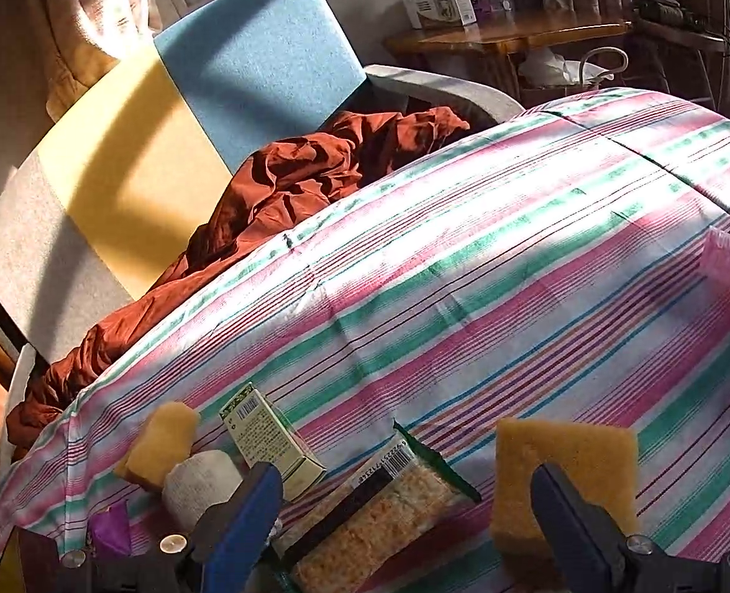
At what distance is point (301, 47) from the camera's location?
726 millimetres

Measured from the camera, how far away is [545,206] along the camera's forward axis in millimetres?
280

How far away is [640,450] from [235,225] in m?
0.498

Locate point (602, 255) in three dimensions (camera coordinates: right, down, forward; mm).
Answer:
(164, -35, 230)

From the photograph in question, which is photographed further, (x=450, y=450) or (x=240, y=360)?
(x=240, y=360)

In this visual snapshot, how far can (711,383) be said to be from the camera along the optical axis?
0.141m

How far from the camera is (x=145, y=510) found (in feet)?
0.750

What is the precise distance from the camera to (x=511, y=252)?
0.262 meters

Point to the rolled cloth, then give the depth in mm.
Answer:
(200, 486), 179 mm

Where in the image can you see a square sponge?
(563, 473)

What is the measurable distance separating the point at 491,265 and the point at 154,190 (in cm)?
79.5

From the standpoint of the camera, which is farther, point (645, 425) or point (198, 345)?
point (198, 345)

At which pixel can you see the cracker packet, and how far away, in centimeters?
(377, 529), 14.9 centimeters

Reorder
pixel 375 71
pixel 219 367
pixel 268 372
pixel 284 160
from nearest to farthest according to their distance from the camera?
1. pixel 268 372
2. pixel 219 367
3. pixel 284 160
4. pixel 375 71

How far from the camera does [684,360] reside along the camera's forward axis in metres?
0.159

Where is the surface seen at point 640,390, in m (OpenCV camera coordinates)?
(0.147, 0.045, 0.161)

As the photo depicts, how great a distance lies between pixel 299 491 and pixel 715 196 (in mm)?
401

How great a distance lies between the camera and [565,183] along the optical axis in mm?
292

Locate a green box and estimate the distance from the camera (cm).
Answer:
(271, 442), 19.4 cm

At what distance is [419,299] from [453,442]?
107 millimetres

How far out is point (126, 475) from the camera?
203mm
